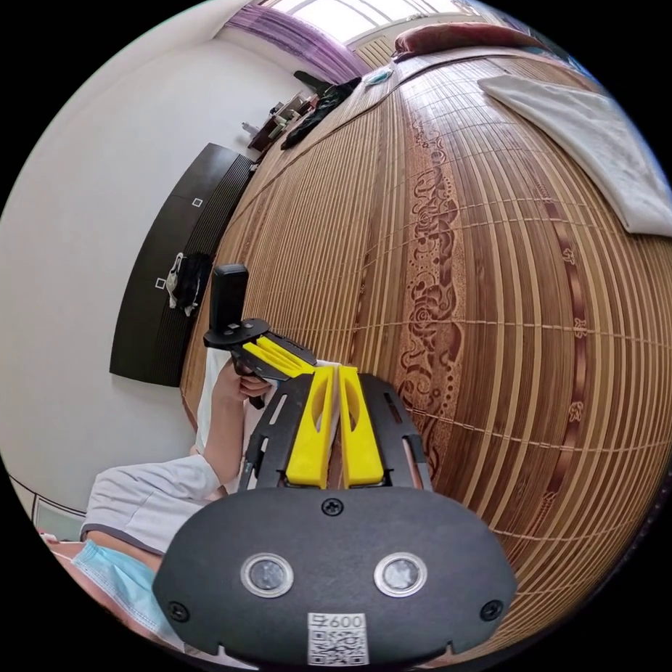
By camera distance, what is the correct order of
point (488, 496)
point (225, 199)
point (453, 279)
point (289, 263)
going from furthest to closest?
point (225, 199) → point (289, 263) → point (453, 279) → point (488, 496)

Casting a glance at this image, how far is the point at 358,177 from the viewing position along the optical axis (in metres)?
0.313

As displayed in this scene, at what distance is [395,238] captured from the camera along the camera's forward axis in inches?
8.56

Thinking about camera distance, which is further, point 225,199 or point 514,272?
point 225,199

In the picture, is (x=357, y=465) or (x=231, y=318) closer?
(x=357, y=465)

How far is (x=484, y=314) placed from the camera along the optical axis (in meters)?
0.132

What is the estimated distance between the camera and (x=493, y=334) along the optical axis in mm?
124

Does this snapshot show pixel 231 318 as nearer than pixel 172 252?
Yes

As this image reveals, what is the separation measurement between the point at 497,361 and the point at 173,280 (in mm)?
1544

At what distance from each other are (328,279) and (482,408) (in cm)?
25.5

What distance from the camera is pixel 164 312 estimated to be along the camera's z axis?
133.5 cm

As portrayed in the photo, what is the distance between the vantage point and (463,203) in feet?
0.515

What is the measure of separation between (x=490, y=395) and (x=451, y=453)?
5.3 cm

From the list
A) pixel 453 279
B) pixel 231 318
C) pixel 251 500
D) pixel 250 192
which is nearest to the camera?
pixel 251 500

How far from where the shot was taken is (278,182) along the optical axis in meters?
0.675

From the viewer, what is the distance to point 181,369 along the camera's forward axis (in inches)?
57.25

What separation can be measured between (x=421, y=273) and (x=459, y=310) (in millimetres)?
55

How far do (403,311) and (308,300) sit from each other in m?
0.181

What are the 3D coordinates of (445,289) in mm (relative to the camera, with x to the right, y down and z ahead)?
(95, -41, 162)

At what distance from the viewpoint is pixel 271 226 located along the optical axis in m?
0.564

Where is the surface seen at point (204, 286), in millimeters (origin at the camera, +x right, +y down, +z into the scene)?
(-882, -340, 1197)

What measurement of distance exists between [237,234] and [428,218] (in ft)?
3.314

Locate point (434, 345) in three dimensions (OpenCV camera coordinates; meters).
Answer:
(0.082, 0.008, 0.160)
